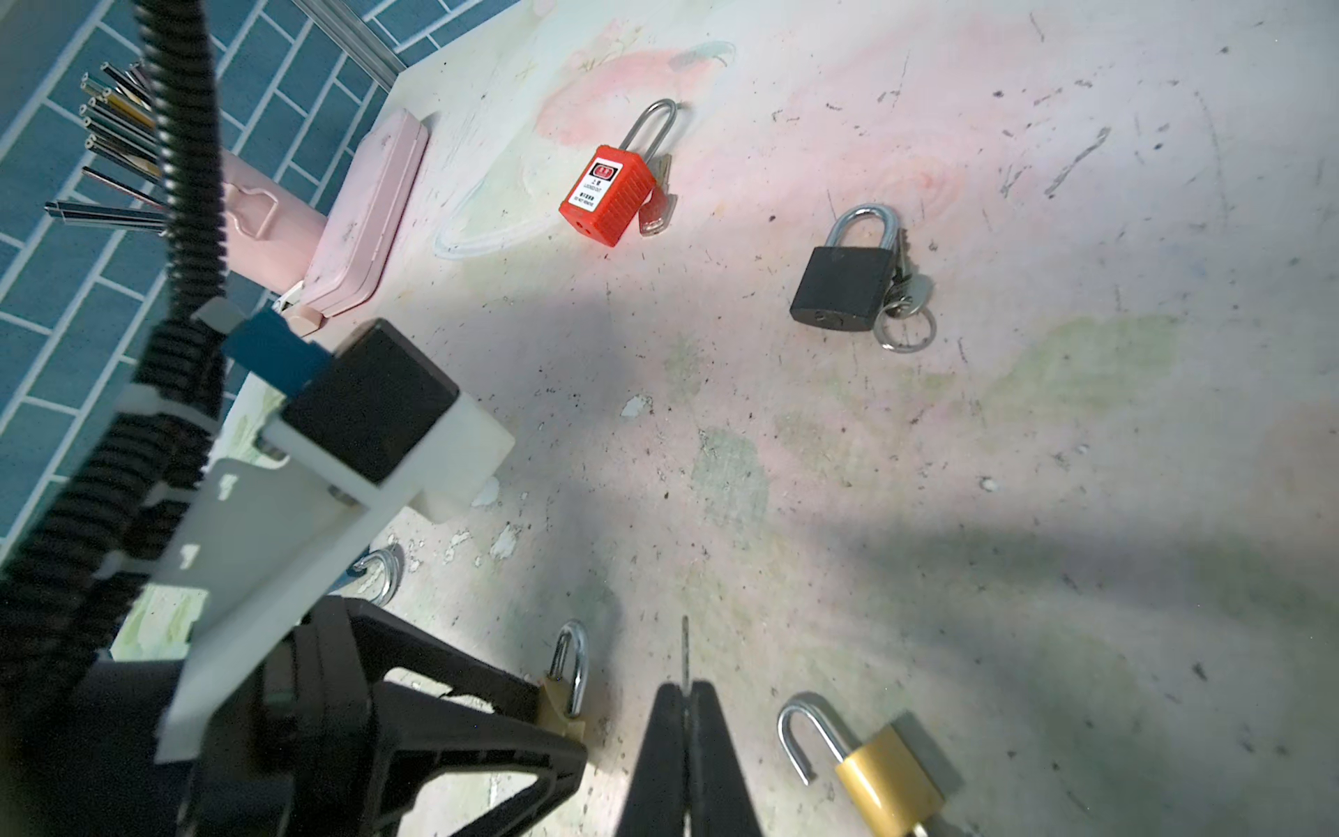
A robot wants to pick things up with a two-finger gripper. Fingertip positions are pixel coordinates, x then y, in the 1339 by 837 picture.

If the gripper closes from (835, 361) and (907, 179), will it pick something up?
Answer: Yes

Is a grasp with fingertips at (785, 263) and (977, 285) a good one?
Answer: Yes

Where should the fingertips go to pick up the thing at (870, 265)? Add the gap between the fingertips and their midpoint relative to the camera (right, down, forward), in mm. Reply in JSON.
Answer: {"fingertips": [[786, 274], [929, 264]], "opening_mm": 55, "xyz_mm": [69, -63, 190]}

